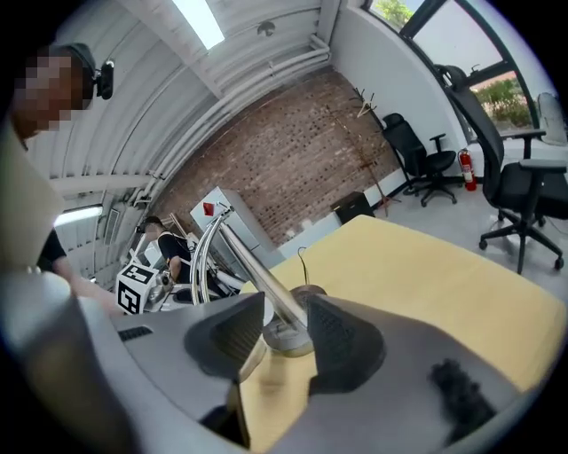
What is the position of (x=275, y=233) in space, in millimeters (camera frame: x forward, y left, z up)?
(2147, 182, -104)

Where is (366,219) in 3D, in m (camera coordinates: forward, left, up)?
(0.465, -0.303, 0.030)

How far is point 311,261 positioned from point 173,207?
111.43 inches

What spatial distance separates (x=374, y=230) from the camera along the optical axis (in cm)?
37.8

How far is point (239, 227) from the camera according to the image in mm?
1504

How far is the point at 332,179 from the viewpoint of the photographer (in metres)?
1.91

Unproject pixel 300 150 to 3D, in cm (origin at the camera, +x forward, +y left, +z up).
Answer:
(181.8, -20.3, 115.1)

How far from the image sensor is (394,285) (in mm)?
188

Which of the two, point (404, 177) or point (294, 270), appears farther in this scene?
point (404, 177)

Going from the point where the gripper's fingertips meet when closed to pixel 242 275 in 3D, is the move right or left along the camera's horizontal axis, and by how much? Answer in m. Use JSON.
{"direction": "left", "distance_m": 0.574}

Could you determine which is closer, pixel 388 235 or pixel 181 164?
pixel 388 235

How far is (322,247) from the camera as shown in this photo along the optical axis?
0.49 m

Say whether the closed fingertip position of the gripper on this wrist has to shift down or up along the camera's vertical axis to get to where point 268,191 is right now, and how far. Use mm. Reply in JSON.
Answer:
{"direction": "up", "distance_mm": 596}

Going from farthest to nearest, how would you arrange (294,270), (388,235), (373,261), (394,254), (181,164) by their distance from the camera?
(181,164), (294,270), (388,235), (373,261), (394,254)

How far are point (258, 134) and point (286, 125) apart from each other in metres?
0.44

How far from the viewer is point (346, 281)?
279 mm

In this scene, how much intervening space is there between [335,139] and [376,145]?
0.72 m

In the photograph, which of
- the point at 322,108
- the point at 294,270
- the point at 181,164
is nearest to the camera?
the point at 294,270

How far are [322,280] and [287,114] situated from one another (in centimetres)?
230.7

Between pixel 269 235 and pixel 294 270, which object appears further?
pixel 269 235

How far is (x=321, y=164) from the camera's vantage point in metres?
1.86

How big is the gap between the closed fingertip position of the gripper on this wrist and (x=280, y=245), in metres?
2.10

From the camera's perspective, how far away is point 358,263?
0.30 metres

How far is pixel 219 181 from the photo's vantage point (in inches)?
77.48

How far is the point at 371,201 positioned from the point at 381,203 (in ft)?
0.61

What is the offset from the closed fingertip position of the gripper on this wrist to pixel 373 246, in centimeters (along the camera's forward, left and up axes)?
(21.5, -24.0, 0.2)

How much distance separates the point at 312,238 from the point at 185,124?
2829 millimetres
